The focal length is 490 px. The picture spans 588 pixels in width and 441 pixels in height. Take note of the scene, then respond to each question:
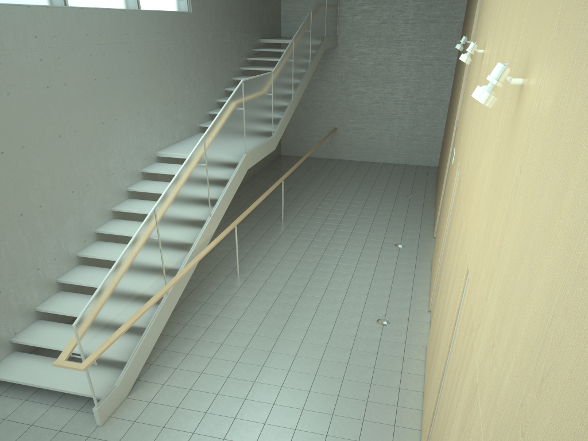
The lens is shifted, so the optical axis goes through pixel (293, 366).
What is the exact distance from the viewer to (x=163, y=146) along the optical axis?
8.24 meters

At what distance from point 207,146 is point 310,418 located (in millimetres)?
3836

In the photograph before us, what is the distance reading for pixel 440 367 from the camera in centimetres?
402

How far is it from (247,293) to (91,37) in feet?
12.4

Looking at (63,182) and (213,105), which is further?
(213,105)

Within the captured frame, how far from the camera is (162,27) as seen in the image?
7.63 m

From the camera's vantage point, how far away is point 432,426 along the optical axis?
4172 millimetres

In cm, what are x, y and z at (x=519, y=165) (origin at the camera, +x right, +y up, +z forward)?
(95, 85, 206)

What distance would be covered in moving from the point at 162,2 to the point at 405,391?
7.13m

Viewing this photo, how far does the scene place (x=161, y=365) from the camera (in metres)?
5.81

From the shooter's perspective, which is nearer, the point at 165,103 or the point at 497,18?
the point at 497,18

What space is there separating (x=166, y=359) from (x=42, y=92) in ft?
10.8

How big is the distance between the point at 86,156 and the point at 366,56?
9756 millimetres

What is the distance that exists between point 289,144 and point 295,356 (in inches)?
430

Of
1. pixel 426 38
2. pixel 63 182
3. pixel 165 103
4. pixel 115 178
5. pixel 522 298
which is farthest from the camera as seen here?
pixel 426 38

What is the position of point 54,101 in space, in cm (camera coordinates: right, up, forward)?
(-280, 310, 571)

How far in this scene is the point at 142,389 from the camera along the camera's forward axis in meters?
5.43

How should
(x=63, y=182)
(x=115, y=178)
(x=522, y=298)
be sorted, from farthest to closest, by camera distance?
(x=115, y=178), (x=63, y=182), (x=522, y=298)

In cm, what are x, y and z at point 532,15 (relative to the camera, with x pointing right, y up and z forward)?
(114, 168, 234)

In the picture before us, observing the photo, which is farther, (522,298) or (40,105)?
(40,105)

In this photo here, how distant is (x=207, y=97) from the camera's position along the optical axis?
9.50 meters

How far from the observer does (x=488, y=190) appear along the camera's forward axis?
2.87 metres

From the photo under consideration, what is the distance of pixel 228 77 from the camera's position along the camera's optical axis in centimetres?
1032
